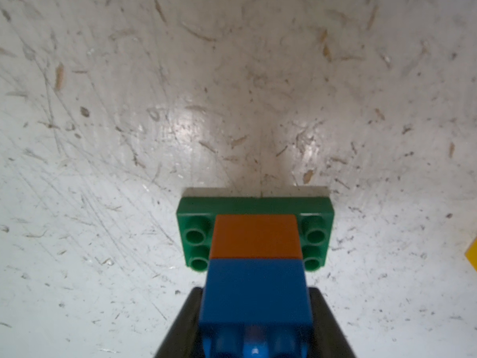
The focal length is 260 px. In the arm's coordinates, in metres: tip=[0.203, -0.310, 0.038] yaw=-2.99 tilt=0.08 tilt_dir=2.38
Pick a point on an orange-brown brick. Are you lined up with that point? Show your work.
Orange-brown brick: pixel (247, 236)
Where the gripper would land: (255, 301)
Gap right in the picture ~ -0.003 m
Gap up in the picture ~ 0.021 m
Picture right, in the arm's axes = (cos(yaw), sin(yaw)) = (cos(-2.99), sin(-2.99)) = (-0.989, -0.151)
Picture up, in the arm's axes = (-sin(yaw), cos(yaw)) = (0.151, -0.989)
Move = gap right * picture right + gap up * picture up = -0.003 * (-0.989, -0.151) + 0.021 * (0.151, -0.989) = (0.006, -0.020) m
Target = tip + move = (0.203, -0.310) + (0.006, -0.020) = (0.209, -0.330) m
Distance to move = sqrt(0.006**2 + (-0.020)**2) = 0.021 m
Lined up (within 0.02 m)? 0.021 >= 0.02, so no
